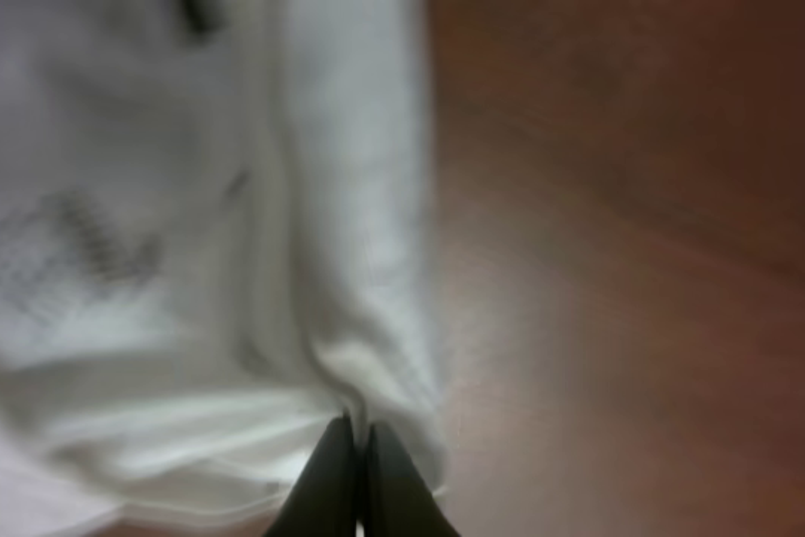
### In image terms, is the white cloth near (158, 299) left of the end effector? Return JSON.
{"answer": true}

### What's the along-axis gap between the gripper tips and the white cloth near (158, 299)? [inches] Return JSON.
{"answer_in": 1.8}

